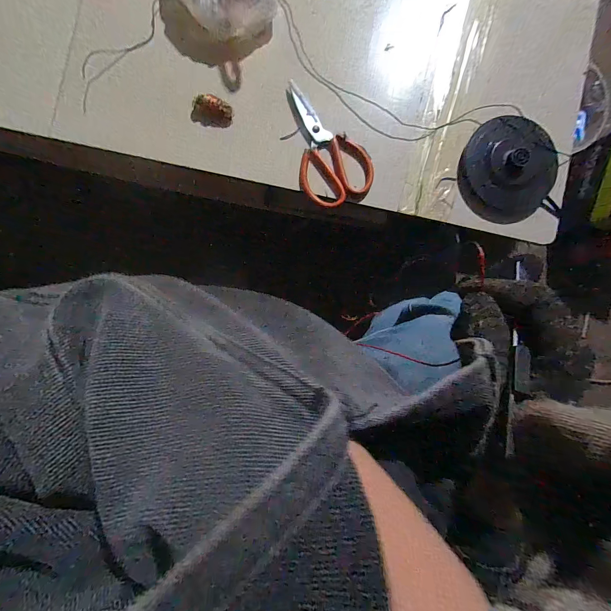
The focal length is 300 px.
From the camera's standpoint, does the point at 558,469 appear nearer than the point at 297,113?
Yes

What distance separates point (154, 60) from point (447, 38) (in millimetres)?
442

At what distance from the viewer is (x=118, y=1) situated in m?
0.461

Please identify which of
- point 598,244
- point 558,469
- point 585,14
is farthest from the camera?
point 598,244

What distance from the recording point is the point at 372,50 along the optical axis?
46.2 centimetres

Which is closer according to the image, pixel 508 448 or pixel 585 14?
pixel 508 448

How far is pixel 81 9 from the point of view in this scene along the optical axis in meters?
0.458

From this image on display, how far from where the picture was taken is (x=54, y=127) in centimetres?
46.3

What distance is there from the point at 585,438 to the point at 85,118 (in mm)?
653

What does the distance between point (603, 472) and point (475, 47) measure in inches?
23.39

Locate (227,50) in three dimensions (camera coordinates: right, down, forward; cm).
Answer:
(-11.5, -37.7, 44.9)

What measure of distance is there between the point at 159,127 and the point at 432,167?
422 mm

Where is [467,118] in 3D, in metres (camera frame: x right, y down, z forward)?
(0.241, -0.278, 0.451)

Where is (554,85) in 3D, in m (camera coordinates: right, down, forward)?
(0.387, -0.342, 0.472)

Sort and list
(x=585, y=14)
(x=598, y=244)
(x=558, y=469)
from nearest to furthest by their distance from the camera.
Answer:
(x=558, y=469), (x=585, y=14), (x=598, y=244)

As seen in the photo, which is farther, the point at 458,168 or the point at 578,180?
the point at 578,180

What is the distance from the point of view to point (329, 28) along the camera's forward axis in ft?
1.502

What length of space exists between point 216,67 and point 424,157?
13.50 inches

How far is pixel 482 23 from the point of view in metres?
0.456

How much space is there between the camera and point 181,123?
1.530 ft

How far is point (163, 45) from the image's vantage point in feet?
1.502

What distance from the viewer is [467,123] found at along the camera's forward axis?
0.450m

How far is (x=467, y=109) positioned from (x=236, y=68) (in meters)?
0.353
